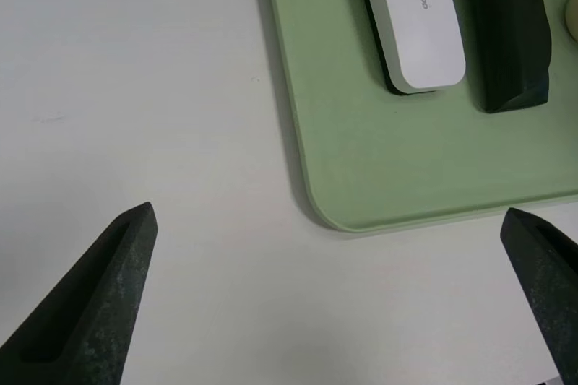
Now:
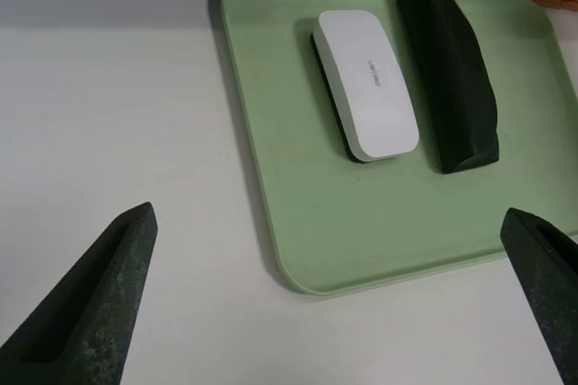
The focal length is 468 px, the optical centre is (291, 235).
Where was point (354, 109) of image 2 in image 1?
[398, 33]
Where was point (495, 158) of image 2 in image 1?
[544, 99]
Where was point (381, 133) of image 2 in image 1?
[425, 64]
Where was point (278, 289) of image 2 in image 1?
[307, 225]
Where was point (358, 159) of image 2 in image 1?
[398, 91]
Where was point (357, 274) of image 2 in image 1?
[391, 215]
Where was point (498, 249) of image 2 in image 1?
[540, 198]
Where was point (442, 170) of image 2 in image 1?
[486, 108]
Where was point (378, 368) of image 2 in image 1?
[407, 313]
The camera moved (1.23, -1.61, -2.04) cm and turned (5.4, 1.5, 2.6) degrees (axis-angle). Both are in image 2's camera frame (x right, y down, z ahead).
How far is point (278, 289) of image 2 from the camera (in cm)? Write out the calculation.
Same point in image 1: (307, 225)
Lens distortion: small
Without the rotation = (307, 225) rotated by (-5.4, -1.5, -2.6) degrees = (295, 269)
Parallax in y = 269 − 289 = -20 px
Pixels from centre = 269 − 235 = 34 px
Depth = (focal length × move down − pixels from centre × move ahead) / parallax = (468 × (-1.61) − 34 × (-2.04)) / (-20) = (-753.48 − (-69.36)) / (-20) = -684.12 / (-20) = 34.2 cm
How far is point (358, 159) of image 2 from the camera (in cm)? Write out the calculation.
Same point in image 1: (398, 91)
Lens distortion: small
Without the rotation = (398, 91) rotated by (-5.4, -1.5, -2.6) degrees = (377, 134)
Parallax in y = 134 − 159 = -25 px
Pixels from centre = 134 − 235 = -101 px
Depth = (focal length × move down − pixels from centre × move ahead) / parallax = (468 × (-1.61) − (-101) × (-2.04)) / (-25) = (-753.48 − 206.04) / (-25) = -959.52 / (-25) = 38.4 cm
